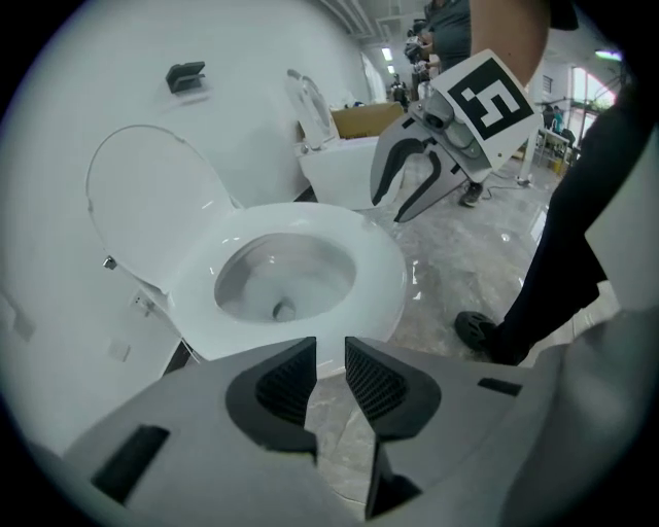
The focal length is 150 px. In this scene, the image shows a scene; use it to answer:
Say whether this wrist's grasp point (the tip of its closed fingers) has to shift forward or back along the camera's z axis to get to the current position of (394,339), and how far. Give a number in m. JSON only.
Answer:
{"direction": "forward", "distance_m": 0.400}

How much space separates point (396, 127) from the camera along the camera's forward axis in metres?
0.135

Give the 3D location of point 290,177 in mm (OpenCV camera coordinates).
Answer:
(-297, -655, 1095)

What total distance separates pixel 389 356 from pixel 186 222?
51.6 cm

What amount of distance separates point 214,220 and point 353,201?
0.848 metres

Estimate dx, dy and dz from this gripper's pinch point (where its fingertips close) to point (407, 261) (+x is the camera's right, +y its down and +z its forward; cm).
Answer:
(36.1, -5.6, 58.6)

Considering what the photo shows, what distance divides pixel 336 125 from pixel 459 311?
1.383 m

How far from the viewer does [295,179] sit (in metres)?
1.137

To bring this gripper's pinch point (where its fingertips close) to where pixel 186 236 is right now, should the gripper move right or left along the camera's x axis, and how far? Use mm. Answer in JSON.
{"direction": "left", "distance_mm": 392}

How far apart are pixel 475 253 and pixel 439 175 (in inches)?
31.00

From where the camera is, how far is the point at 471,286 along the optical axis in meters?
0.540

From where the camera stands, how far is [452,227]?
75.7 cm

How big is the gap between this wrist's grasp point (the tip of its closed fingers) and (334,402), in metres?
0.505

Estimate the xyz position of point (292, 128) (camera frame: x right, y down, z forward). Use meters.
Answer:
(-0.290, -1.067, 0.993)

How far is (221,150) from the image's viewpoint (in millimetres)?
608

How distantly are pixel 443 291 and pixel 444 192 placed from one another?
580 millimetres

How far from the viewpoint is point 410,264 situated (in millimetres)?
685

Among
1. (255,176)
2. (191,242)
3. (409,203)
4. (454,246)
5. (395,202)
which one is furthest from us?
(395,202)

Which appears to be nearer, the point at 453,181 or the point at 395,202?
the point at 453,181

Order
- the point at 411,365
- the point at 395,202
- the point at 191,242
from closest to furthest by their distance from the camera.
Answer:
the point at 411,365 → the point at 191,242 → the point at 395,202

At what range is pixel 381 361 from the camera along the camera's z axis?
0.067 meters

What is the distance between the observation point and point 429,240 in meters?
0.744

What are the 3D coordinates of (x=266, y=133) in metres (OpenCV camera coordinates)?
(-0.415, -0.850, 0.808)

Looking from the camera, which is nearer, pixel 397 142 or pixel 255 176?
pixel 397 142

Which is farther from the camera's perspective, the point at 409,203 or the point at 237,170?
the point at 237,170

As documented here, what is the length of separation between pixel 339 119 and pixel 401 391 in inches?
55.19

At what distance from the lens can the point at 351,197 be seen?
98.9cm
